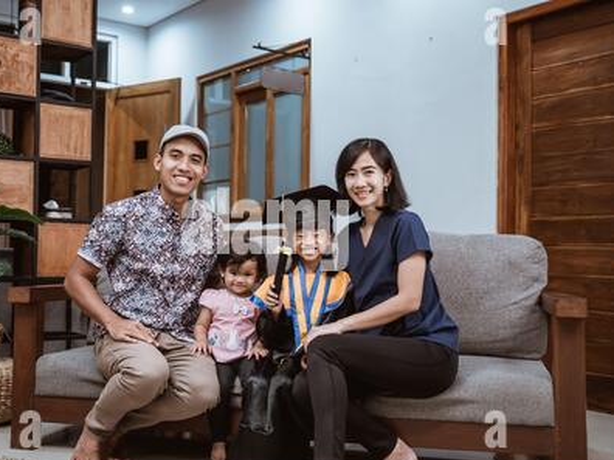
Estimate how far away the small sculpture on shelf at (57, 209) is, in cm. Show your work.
Edge pixels: (43, 208), (72, 210)
Physical size ≈ 16.0 cm
Size in the image = √((72 − 43)² + (210 − 208)²) = 29 px
Focal length ≈ 660 px
Depth = focal length × physical size ÷ size in the image = 660 × 16.0 ÷ 29 = 364.1 cm
